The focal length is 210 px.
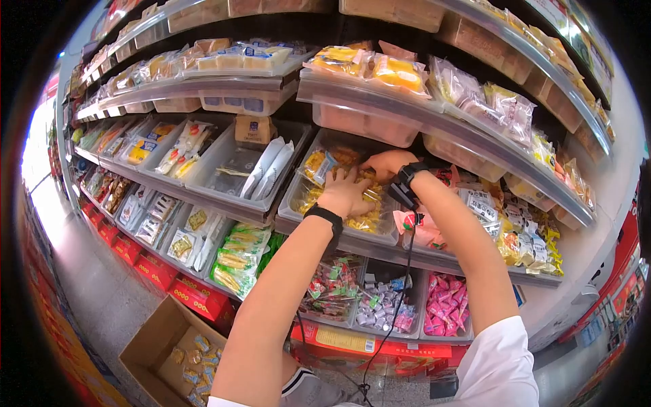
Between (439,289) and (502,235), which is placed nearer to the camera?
(502,235)

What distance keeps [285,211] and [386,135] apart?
0.802 ft

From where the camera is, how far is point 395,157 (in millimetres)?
400

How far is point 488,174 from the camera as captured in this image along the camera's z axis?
0.365 metres

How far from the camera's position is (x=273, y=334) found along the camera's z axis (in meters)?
0.190

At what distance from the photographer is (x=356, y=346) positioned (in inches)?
23.10

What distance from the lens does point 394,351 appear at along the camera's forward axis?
0.624 m

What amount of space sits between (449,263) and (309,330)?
490 millimetres

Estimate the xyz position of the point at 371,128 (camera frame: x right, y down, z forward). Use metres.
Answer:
(0.063, -0.156, 0.368)

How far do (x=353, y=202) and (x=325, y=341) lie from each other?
1.607 feet

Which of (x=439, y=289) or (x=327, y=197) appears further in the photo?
(x=439, y=289)

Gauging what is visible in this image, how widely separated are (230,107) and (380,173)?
0.365 meters

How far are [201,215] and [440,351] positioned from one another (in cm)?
110.8

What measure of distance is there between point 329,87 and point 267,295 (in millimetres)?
318

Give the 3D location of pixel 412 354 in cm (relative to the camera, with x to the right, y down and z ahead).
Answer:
(27.6, 53.2, 60.6)

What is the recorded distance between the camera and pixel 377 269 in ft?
2.554

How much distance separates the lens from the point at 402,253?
397mm

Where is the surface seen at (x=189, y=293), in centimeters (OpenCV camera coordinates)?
(-65.6, 36.0, 68.9)

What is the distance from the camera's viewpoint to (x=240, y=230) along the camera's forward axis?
703 millimetres

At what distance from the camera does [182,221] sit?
69.5cm
